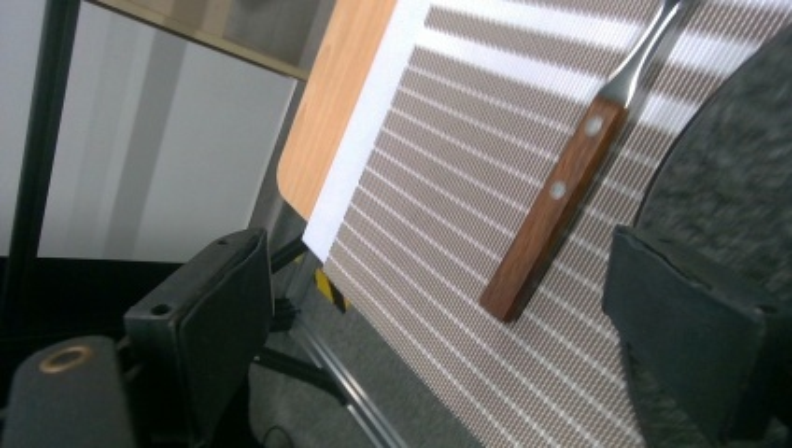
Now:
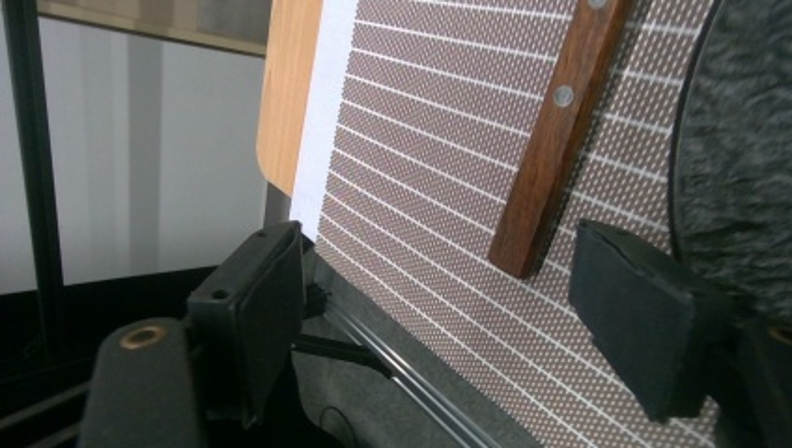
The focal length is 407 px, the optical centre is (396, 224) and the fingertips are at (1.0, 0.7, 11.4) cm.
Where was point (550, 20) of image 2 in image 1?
[555, 131]
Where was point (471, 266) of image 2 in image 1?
[463, 306]
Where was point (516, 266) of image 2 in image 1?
[501, 312]
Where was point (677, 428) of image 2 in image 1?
out of view
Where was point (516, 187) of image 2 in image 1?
[511, 250]
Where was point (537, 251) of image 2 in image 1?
[519, 302]
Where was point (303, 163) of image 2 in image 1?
[326, 192]
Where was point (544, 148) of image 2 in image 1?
[537, 225]
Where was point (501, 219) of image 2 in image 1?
[495, 272]
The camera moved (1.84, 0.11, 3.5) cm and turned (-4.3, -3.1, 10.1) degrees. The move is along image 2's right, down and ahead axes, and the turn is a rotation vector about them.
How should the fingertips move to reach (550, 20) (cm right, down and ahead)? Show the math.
In image 1: (555, 131)
Lens distortion: small
With the camera's turn undone = (555, 131) rotated by (4.3, 3.1, -10.1) degrees = (562, 66)
Disparity in y = 66 - 20 = 46 px
Pixels from centre = 66 - 224 = -158 px
Depth = (focal length · move down - pixels from centre · move ahead) / disparity = (407 · 0.11 - (-158) · 3.5) / 46 = (44.77 - (-553)) / 46 = 597.77 / 46 = 13.0 cm
Right of the camera = (x - centre x) · depth / focal length = (550 - 396) · 13.0 / 407 = 4.9 cm
Down from the camera = (y - centre y) · depth / focal length = (20 - 224) · 13.0 / 407 = -6.5 cm
Offset = (right, down, depth) - fingertips = (4.9, -6.5, 13.0) - (1.0, 0.7, 11.4) = (3.9, -7.2, 1.6) cm
Would closing now pinch that exact spot? no
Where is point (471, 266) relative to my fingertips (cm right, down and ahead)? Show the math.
In image 1: (463, 306)
Lens distortion: small
With the camera's turn undone = (463, 306) rotated by (4.3, 3.1, -10.1) degrees = (496, 261)
Disparity in x = 496 - 471 = 25 px
Pixels from centre = 496 - 396 = 100 px
Depth = (focal length · move right - pixels from centre · move ahead) / disparity = (407 · 1.84 - 100 · 3.5) / 25 = (748.88 - 350) / 25 = 398.88 / 25 = 16.0 cm
Right of the camera = (x - centre x) · depth / focal length = (471 - 396) · 16.0 / 407 = 2.9 cm
Down from the camera = (y - centre y) · depth / focal length = (266 - 224) · 16.0 / 407 = 1.7 cm
Offset = (right, down, depth) - fingertips = (2.9, 1.7, 16.0) - (1.0, 0.7, 11.4) = (1.9, 1.0, 4.6) cm
Would closing now pinch that exact spot? no
